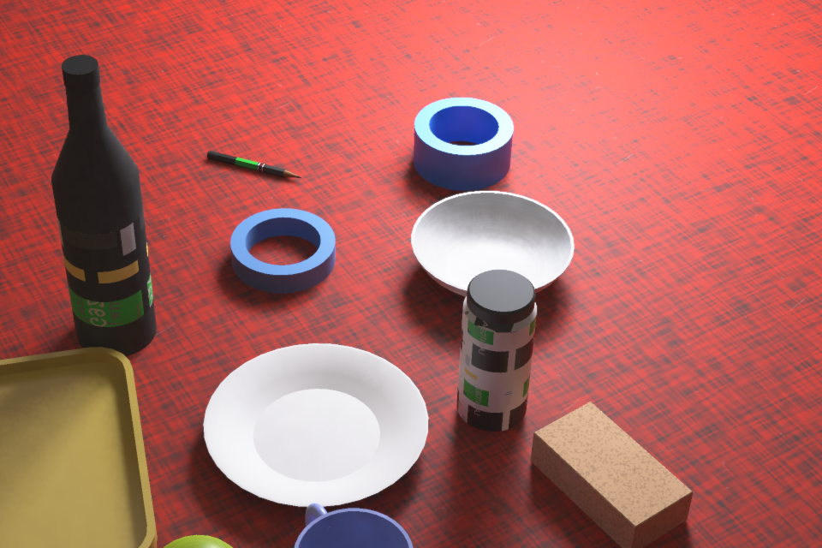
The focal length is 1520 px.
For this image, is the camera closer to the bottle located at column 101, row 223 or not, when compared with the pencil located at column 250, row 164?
yes
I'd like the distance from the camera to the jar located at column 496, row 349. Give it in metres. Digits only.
1.29
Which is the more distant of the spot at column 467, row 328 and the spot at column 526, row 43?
spot at column 526, row 43
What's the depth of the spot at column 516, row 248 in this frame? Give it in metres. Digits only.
1.56
